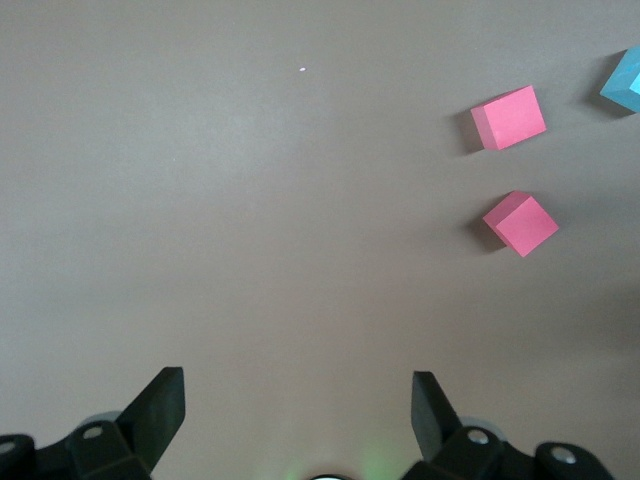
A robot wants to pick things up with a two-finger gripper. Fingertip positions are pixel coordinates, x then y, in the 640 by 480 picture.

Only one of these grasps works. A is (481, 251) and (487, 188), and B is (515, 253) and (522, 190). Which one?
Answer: B

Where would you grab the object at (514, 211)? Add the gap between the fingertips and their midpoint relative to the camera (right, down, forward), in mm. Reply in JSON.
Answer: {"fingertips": [[494, 242], [541, 202]], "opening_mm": 82, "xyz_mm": [272, -30, 538]}

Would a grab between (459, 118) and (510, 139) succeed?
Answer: No

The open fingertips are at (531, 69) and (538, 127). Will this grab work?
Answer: No

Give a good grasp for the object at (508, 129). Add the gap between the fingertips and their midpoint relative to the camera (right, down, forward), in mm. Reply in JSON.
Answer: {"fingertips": [[487, 91], [523, 147]], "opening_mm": 88, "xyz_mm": [240, -164, 506]}

